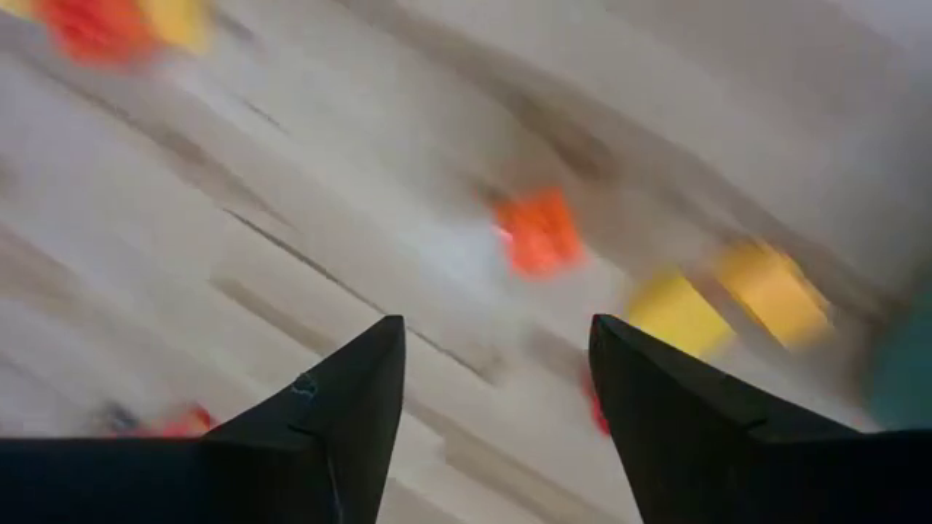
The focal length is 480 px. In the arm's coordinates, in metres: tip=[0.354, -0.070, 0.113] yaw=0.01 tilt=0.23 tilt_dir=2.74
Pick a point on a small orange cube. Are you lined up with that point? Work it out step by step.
Small orange cube: pixel (538, 232)
Going straight down, the gripper lands at: (539, 239)
Gap right in the image ≈ 0.000 m
Gap up in the image ≈ 0.003 m
Image right, in the arm's axes = (cos(yaw), sin(yaw)) = (cos(0.01), sin(0.01)) = (1.000, 0.010)
Image up, in the arm's axes = (-sin(yaw), cos(yaw)) = (-0.010, 1.000)
Move = gap right × image right + gap up × image up = 0.000 × (1.000, 0.010) + 0.003 × (-0.010, 1.000) = (0.000, 0.003) m
Goal = tip + move = (0.354, -0.070) + (0.000, 0.003) = (0.354, -0.067) m
Length of the move = √(0.000² + 0.003²) = 0.003 m
Lined up (within 0.02 m)? 0.003 < 0.02, so yes
